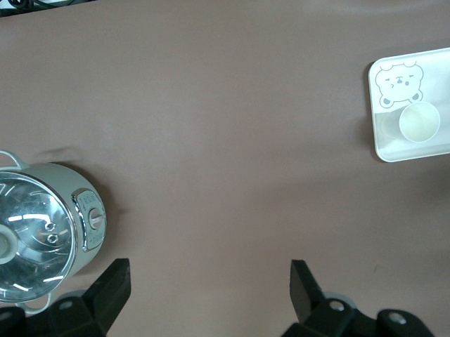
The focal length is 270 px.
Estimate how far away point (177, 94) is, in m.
0.586
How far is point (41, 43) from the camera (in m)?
0.577
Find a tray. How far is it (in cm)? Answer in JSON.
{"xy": [384, 144], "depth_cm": 59.0}
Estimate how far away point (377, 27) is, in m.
0.572
